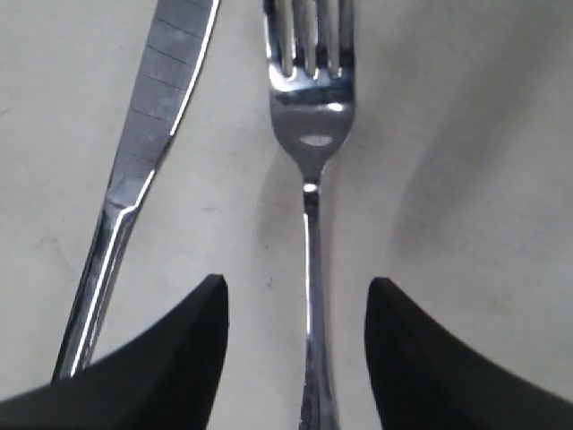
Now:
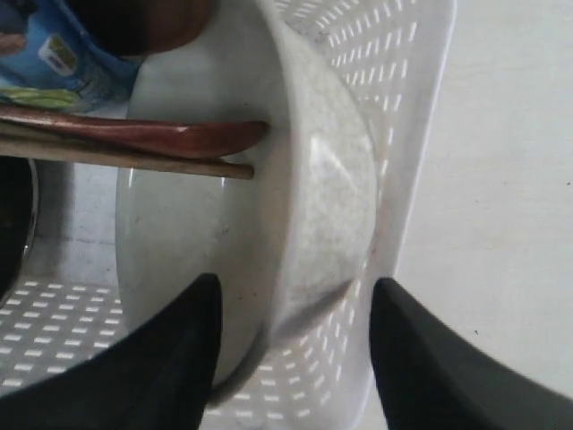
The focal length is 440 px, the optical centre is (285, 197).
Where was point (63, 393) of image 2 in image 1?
on the gripper
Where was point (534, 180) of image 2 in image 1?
out of view
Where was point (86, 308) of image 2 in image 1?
out of view
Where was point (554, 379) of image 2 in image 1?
out of view
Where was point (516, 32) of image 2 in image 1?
out of view
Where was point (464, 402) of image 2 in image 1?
on the gripper
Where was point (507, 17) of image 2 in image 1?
out of view
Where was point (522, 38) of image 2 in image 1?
out of view
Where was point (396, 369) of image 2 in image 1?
on the gripper
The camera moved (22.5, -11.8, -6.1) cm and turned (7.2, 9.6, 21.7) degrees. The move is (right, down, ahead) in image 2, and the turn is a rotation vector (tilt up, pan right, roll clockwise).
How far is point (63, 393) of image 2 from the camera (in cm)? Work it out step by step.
Match in image 1: it moves with the camera, so can't triangulate
Estimated depth: about 6.4 cm
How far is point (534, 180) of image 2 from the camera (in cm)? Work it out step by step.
Match in image 1: out of view, so can't triangulate
Estimated depth: about 22.1 cm
